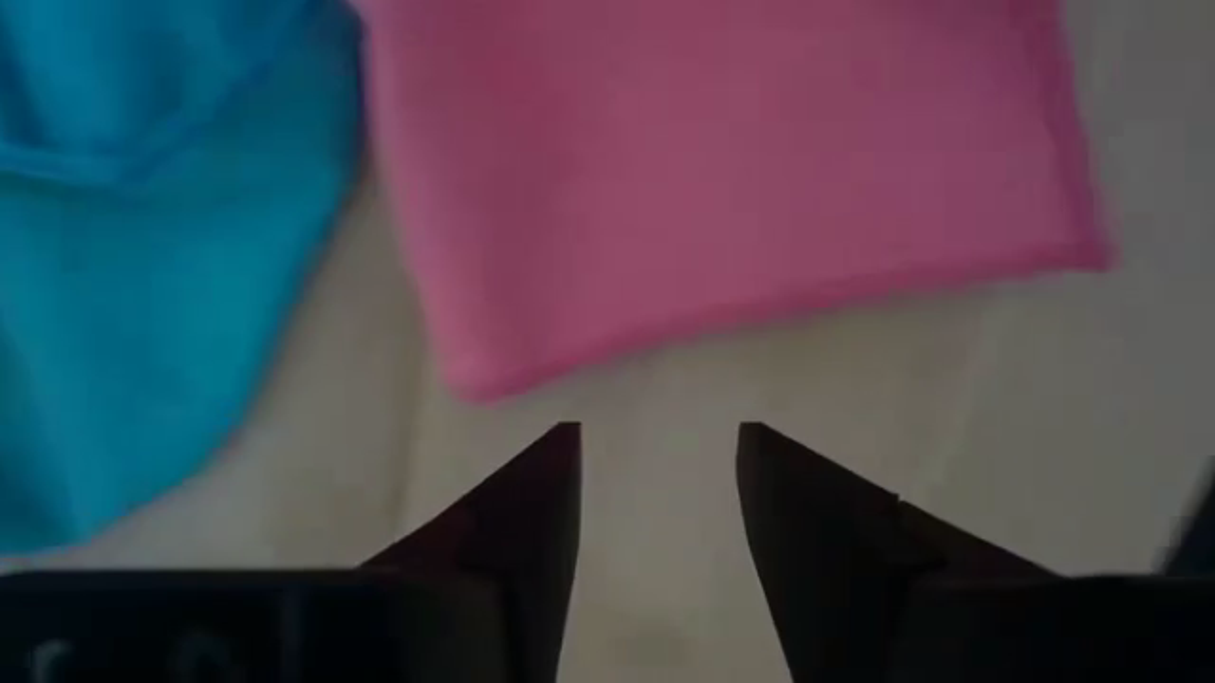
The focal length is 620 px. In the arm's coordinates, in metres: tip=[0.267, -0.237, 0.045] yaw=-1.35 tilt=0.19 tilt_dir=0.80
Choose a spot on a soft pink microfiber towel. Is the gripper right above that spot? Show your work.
Soft pink microfiber towel: at (680, 167)
Going straight down, the gripper lands at: (672, 382)
Error right in the image ≈ 0.002 m
Error up in the image ≈ 0.053 m
Image right, in the arm's axes = (cos(yaw), sin(yaw)) = (cos(-1.35), sin(-1.35)) = (0.219, -0.976)
Image up, in the arm's axes = (-sin(yaw), cos(yaw)) = (0.976, 0.219)
Move = error right × image right + error up × image up = 0.002 × (0.219, -0.976) + 0.053 × (0.976, 0.219) = (0.052, 0.010) m
Goal = tip + move = (0.267, -0.237) + (0.052, 0.010) = (0.319, -0.227) m
Distance to move = √(0.052² + 0.010²) = 0.053 m
Lined up (within 0.02 m)? 0.053 ≥ 0.02, so no
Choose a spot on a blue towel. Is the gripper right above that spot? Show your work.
Blue towel: at (179, 101)
Going straight down, the gripper lands at: (672, 382)
Error right in the image ≈ -0.120 m
Error up in the image ≈ 0.070 m
Image right, in the arm's axes = (cos(yaw), sin(yaw)) = (cos(-1.35), sin(-1.35)) = (0.219, -0.976)
Image up, in the arm's axes = (-sin(yaw), cos(yaw)) = (0.976, 0.219)
Move = error right × image right + error up × image up = -0.120 × (0.219, -0.976) + 0.070 × (0.976, 0.219) = (0.042, 0.132) m
Goal = tip + move = (0.267, -0.237) + (0.042, 0.132) = (0.309, -0.105) m
Distance to move = √(0.042² + 0.132²) = 0.139 m
Lined up (within 0.02 m)? 0.139 ≥ 0.02, so no
